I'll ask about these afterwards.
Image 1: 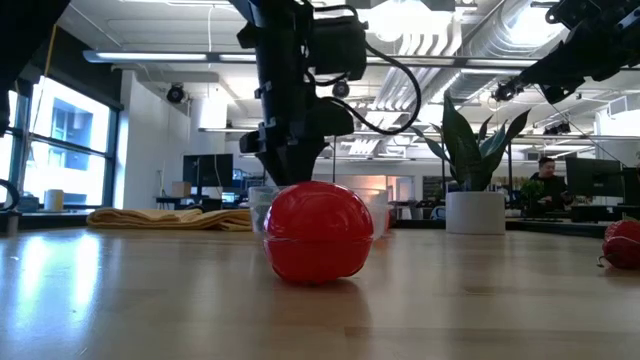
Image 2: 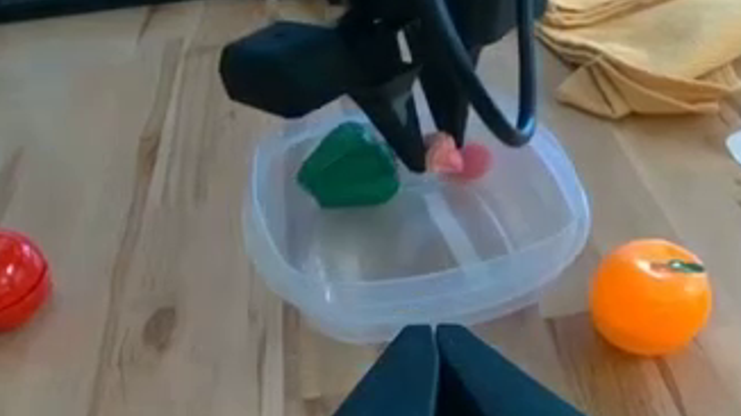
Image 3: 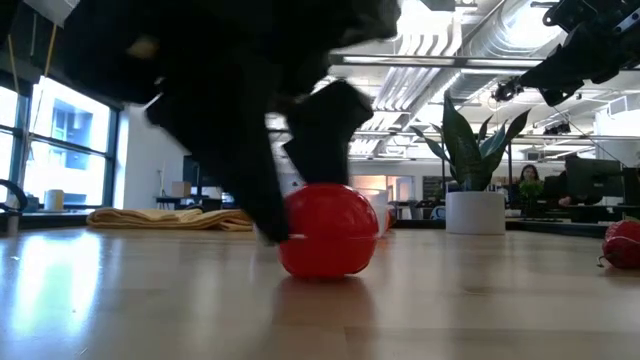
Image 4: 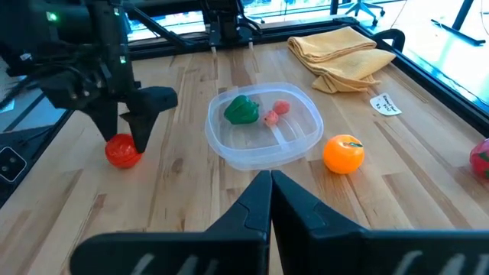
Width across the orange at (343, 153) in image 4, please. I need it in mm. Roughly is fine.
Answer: 53
